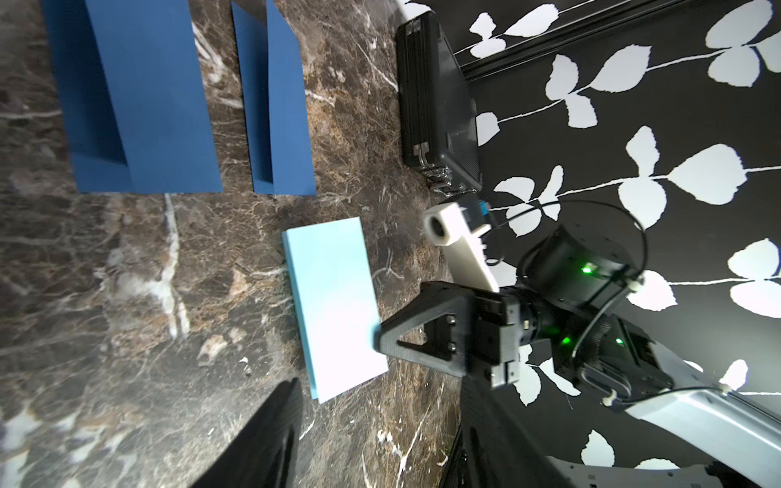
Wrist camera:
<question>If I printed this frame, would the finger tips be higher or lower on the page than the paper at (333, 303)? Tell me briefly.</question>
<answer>The finger tips are lower in the frame.</answer>
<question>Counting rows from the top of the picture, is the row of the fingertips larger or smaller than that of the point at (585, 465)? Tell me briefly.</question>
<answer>The row number is smaller for the fingertips.</answer>
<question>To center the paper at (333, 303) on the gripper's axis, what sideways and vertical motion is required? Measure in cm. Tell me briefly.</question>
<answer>Shift 3.4 centimeters to the left and 3.4 centimeters down.</answer>
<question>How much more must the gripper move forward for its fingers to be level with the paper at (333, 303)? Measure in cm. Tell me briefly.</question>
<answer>Approx. 8.5 centimeters.</answer>
